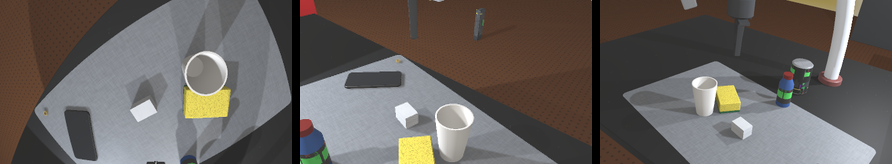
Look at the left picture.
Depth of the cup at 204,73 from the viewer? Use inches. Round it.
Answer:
12 inches
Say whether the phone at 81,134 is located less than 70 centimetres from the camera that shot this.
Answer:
yep
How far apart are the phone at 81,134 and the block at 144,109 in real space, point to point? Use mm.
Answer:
195 millimetres
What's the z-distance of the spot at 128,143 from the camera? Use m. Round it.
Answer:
0.38 metres
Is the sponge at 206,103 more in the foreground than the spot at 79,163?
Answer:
yep
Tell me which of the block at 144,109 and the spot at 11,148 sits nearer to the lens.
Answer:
the block at 144,109
